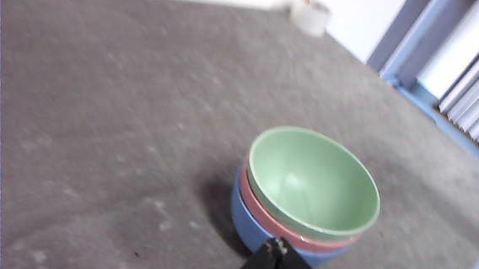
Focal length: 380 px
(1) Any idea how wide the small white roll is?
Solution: Just about 12 centimeters.
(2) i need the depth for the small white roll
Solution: Its depth is about 105 centimeters.
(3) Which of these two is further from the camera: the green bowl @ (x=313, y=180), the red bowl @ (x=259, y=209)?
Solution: The green bowl is the more distant one.
